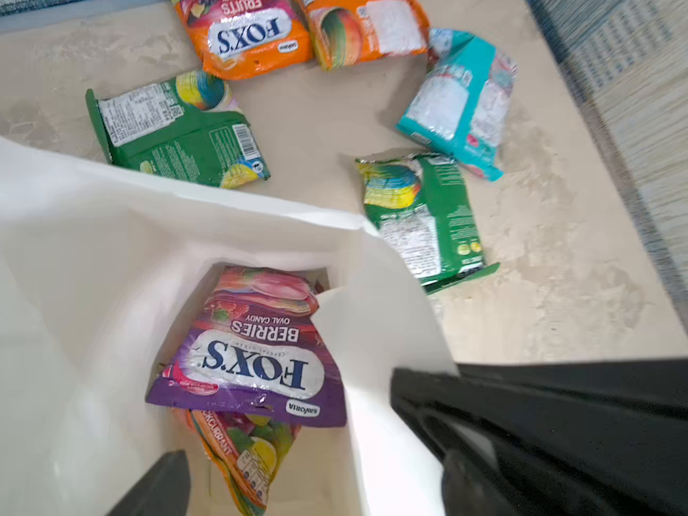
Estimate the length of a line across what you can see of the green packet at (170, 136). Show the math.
Physical size ≈ 14.4 cm
Opposite edges: (102, 148), (248, 123)
Size in the image = √((248 - 102)² + (148 - 123)²) = 148 px
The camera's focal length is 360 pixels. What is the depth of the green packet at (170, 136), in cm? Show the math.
Distance = focal length × physical size / size in the image = 360 × 14.4 / 148 = 35.0 cm
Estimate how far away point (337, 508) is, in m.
0.346
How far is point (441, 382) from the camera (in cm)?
10.9
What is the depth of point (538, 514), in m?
0.087
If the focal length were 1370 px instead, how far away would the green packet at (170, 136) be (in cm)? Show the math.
Distance = focal length × physical size / size in the image = 1370 × 14.4 / 148 = 133.3 cm
